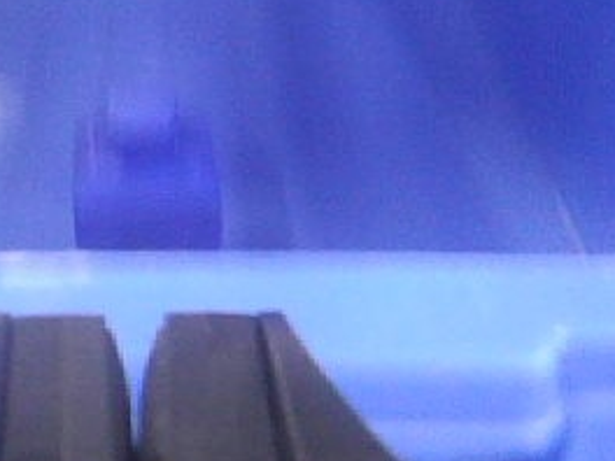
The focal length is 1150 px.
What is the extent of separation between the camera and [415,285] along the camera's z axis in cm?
18.2

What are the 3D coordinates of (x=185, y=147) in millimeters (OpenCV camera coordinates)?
(-38, -26, 361)

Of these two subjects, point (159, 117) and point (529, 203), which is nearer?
point (159, 117)

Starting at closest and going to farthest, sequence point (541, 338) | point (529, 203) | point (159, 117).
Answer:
point (541, 338), point (159, 117), point (529, 203)

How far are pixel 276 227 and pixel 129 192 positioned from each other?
0.11 metres

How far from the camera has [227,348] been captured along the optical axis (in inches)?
4.16

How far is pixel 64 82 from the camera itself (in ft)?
1.72

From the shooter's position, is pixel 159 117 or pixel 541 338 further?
pixel 159 117

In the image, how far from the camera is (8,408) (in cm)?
9.4

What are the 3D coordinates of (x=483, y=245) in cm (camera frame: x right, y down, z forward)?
(6.3, 0.5, 44.1)

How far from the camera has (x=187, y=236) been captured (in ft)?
1.19

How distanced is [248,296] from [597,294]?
0.171 ft

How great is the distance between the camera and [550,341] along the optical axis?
0.18 meters

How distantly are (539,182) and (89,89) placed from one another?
0.20 meters

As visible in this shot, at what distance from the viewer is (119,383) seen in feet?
0.32

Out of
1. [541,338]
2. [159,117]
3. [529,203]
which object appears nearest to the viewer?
[541,338]

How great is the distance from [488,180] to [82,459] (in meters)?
0.40

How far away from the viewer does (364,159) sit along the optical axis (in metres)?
0.48

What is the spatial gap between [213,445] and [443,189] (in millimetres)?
383

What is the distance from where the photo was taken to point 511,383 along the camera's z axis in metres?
0.18

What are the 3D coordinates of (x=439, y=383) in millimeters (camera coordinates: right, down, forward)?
(18, 22, 175)

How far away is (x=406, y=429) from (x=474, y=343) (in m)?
0.02
